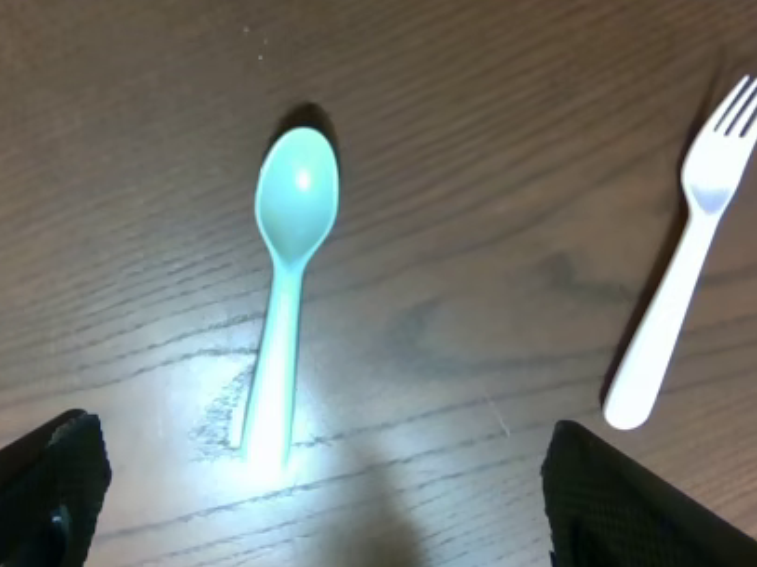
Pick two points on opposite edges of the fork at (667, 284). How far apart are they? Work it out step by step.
Real size ≈ 15.6 cm
Edges: (611, 424), (751, 79)
Apparent size = √((751 - 611)² + (424 - 79)²) = 372 px
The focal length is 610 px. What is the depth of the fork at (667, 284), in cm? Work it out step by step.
Depth = focal length × real size / apparent size = 610 × 15.6 / 372 = 25.6 cm
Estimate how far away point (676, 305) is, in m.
0.260
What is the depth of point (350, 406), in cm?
27.5
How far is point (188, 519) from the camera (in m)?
0.288
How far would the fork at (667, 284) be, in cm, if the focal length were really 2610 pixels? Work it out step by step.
Depth = focal length × real size / apparent size = 2610 × 15.6 / 372 = 109.5 cm
